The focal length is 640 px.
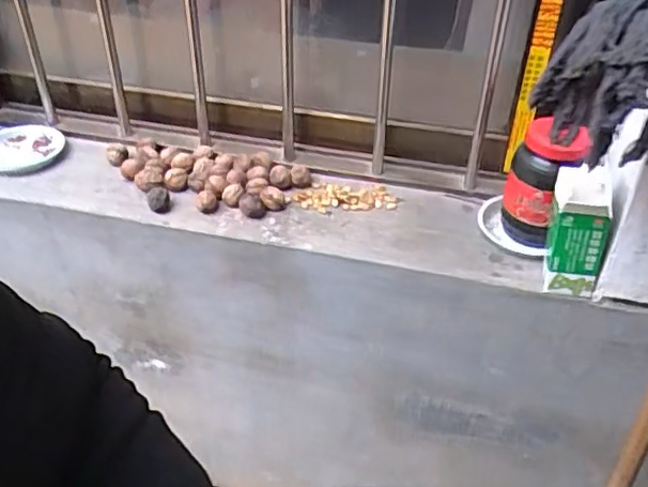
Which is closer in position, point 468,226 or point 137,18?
point 468,226

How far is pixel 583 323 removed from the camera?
803 millimetres

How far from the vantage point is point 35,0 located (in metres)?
1.05

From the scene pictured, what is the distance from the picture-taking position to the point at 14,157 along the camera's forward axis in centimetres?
102.8

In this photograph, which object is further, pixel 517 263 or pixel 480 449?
pixel 480 449

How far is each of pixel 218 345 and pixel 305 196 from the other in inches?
11.04

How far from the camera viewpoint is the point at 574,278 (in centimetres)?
76.9

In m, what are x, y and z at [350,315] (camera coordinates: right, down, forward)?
(0.036, 0.099, 0.885)

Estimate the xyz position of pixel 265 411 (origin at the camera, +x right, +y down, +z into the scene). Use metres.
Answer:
(-0.099, 0.284, 1.087)

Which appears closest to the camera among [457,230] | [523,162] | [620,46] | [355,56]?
[620,46]

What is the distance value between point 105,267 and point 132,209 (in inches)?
4.90

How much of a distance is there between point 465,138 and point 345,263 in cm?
27.4

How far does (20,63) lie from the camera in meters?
1.03

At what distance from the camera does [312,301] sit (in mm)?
884

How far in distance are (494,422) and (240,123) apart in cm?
60.9

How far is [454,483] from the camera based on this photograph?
1.08 metres

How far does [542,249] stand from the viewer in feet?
2.76

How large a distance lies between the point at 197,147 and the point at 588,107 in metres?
0.61

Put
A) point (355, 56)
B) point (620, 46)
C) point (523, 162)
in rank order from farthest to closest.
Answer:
point (355, 56), point (523, 162), point (620, 46)

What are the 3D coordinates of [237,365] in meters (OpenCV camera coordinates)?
(-0.139, 0.196, 1.033)

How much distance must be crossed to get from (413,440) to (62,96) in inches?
32.06

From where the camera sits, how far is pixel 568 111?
0.58 m

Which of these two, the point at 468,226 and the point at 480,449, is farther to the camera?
the point at 480,449
